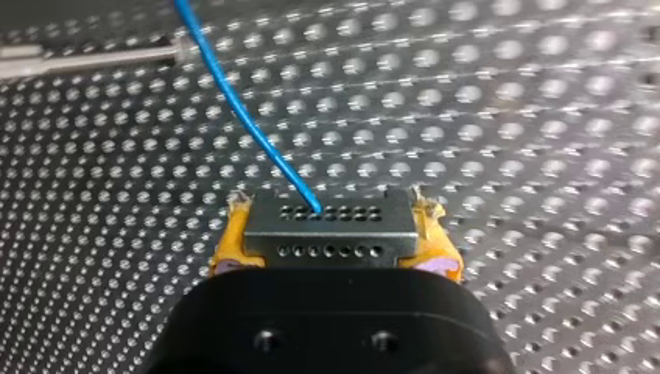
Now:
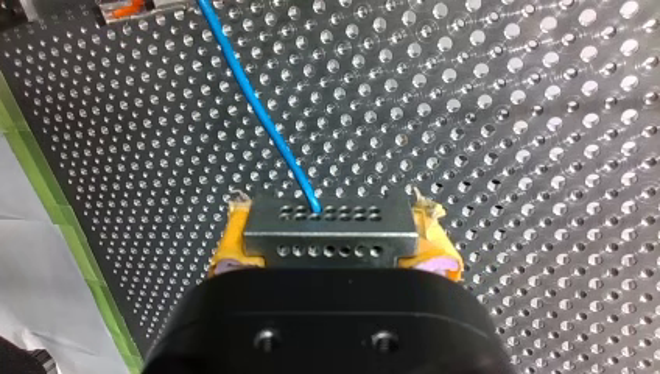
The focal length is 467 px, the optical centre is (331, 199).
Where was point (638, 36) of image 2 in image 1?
[483, 160]
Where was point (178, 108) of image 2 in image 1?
[44, 161]
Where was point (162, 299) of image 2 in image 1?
[24, 358]
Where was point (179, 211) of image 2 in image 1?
[43, 267]
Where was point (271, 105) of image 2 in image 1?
[137, 172]
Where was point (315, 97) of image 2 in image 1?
[181, 171]
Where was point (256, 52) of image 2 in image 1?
[123, 117]
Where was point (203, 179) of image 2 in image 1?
[68, 238]
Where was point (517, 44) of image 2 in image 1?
[372, 150]
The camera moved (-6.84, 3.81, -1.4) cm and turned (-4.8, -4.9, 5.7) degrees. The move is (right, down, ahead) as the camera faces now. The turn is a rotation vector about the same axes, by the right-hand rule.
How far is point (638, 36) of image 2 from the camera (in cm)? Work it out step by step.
Same point in image 1: (483, 160)
Lens distortion: small
Without the rotation = (483, 160) rotated by (4.8, 4.9, -5.7) degrees = (524, 101)
Disparity in x = 524 − 638 = -114 px
Pixels from centre = 524 − 331 = 193 px
Depth = (focal length × move right − pixels from centre × move ahead) / disparity = (467 × (-6.84) − 193 × (-1.4)) / (-114) = (-3194.28 − (-270.2)) / (-114) = -2924.08 / (-114) = 25.6 cm
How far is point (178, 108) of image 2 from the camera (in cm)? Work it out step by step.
Same point in image 1: (44, 161)
Lens distortion: small
Without the rotation = (44, 161) rotated by (4.8, 4.9, -5.7) degrees = (90, 150)
Disparity in x = 90 − 178 = -88 px
Pixels from centre = 90 − 331 = -241 px
Depth = (focal length × move right − pixels from centre × move ahead) / disparity = (467 × (-6.84) − (-241) × (-1.4)) / (-88) = (-3194.28 − 337.4) / (-88) = -3531.68 / (-88) = 40.1 cm
